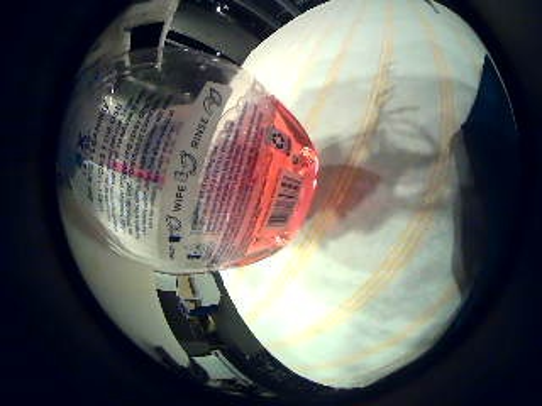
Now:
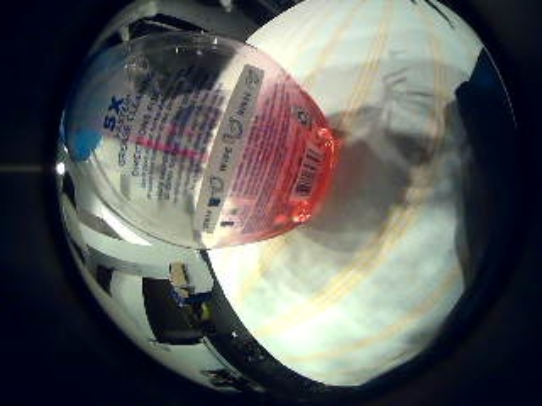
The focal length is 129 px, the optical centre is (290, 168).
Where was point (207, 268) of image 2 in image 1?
[215, 282]
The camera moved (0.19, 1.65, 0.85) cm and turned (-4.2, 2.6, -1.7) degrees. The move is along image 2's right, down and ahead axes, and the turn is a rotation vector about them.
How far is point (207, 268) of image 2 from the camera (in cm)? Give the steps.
Match in image 1: (215, 282)
Lens distortion: too large to triangulate
Depth ≈ 153.6 cm
